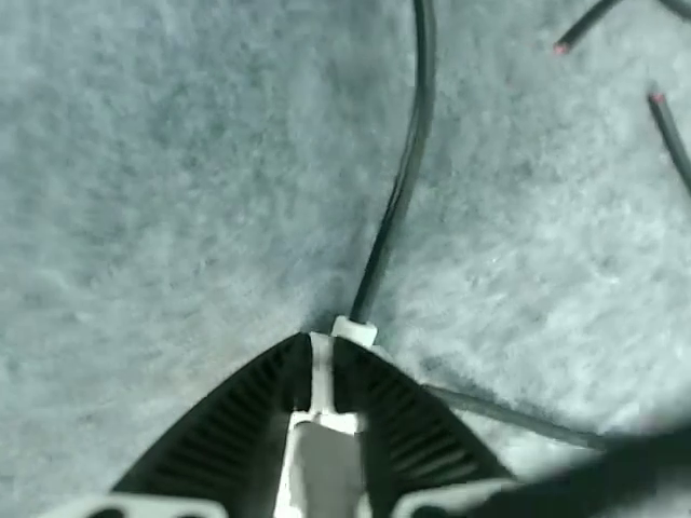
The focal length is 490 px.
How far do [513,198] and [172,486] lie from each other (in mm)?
106

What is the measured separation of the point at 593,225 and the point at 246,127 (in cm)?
10.1

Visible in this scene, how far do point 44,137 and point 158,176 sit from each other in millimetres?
25

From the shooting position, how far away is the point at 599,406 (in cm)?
16.0

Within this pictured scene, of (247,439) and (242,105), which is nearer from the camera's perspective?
(247,439)

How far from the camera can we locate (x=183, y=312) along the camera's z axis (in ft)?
0.42

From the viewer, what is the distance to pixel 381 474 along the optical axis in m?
0.09

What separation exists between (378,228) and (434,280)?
2.3 cm

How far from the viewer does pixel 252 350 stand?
134mm

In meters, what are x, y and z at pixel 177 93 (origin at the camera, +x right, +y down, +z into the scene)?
(-0.042, -0.039, 0.114)

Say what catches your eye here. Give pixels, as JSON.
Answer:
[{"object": "thin black cable", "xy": [402, 182]}]

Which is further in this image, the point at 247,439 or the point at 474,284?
the point at 474,284

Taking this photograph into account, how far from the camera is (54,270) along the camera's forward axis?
120 millimetres

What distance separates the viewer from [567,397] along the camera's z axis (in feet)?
0.51

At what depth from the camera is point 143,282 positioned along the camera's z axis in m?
0.12

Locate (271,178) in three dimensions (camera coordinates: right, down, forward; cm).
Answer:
(-2.2, -2.0, 12.2)

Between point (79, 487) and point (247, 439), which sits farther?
point (79, 487)

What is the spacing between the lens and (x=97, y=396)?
13.0 centimetres
